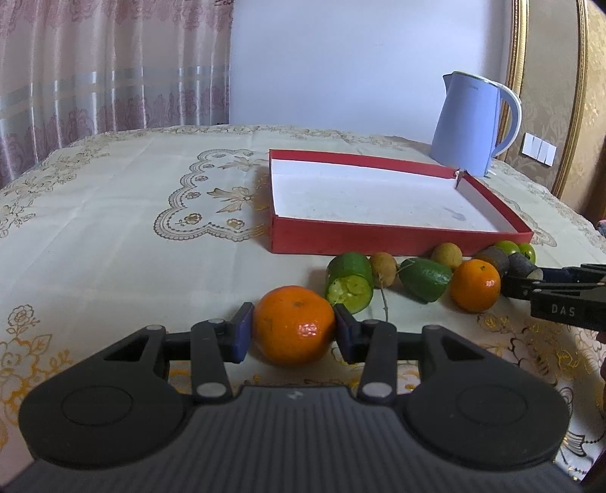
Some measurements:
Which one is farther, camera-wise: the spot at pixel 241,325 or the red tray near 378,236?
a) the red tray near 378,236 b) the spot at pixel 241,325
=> a
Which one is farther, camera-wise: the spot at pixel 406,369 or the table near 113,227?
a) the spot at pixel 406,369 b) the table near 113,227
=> b
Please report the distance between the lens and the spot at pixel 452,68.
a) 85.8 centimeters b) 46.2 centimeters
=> a
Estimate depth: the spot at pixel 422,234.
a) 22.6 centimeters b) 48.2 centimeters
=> a
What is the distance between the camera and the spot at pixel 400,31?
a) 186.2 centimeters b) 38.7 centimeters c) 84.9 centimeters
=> c
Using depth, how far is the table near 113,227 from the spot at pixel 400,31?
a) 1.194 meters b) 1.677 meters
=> a
